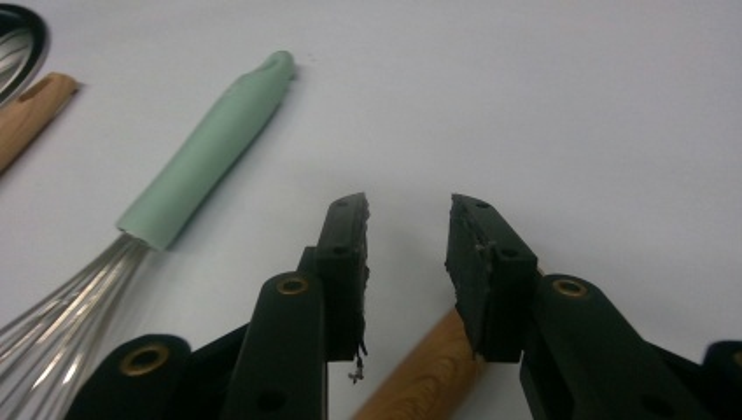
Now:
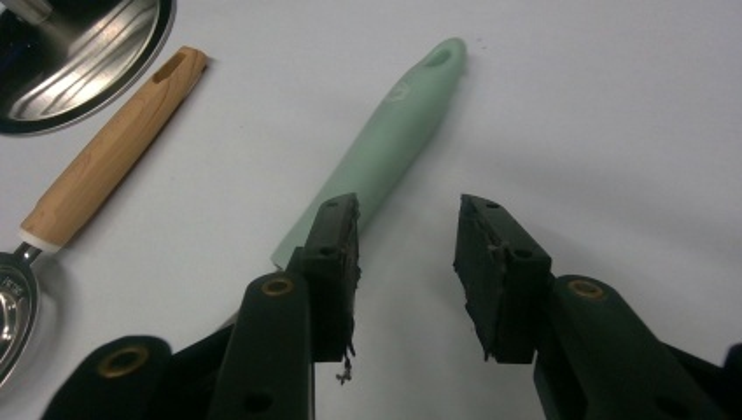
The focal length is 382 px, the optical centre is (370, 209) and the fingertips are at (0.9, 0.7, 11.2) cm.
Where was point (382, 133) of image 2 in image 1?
[219, 121]
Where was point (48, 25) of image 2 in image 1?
out of view
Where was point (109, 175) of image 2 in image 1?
out of view
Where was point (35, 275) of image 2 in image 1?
out of view
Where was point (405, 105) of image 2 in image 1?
[239, 99]
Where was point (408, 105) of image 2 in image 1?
[242, 99]
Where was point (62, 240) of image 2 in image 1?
out of view
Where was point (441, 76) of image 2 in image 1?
[269, 77]
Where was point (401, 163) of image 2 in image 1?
[238, 145]
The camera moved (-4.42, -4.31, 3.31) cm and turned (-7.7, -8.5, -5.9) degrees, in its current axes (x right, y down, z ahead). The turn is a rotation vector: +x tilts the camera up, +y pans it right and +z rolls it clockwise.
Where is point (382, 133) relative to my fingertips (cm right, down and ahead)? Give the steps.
In image 1: (219, 121)
Lens distortion: small
Without the rotation = (219, 121) rotated by (7.7, 8.5, 5.9) degrees = (289, 58)
Shift in x = 289 - 382 = -93 px
Pixels from centre = 289 - 370 = -81 px
Depth = (focal length * move right - pixels from centre * move ahead) / shift = (382 * (-4.42) - (-81) * 3.31) / (-93) = (-1688.44 - (-268.11)) / (-93) = -1420.33 / (-93) = 15.3 cm
Right of the camera = (x - centre x) * depth / focal length = (382 - 370) * 15.3 / 382 = 0.5 cm
Down from the camera = (y - centre y) * depth / focal length = (133 - 209) * 15.3 / 382 = -3.0 cm
From the fingertips = (right, down, depth) - fingertips = (0.5, -3.0, 15.3) - (0.9, 0.7, 11.2) = (-0.4, -3.7, 4.1) cm
Between the fingers? no
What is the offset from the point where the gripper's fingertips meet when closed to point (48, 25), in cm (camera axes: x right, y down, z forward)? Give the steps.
In image 1: out of view, so can't triangulate
Depth ≈ 22.9 cm
Right of the camera ≈ -19.5 cm
Down from the camera ≈ -11.1 cm
From the fingertips = (right, down, depth) - fingertips = (-19.5, -11.1, 22.9) - (0.9, 0.7, 11.2) = (-20.4, -11.8, 11.7) cm
Between the fingers? no
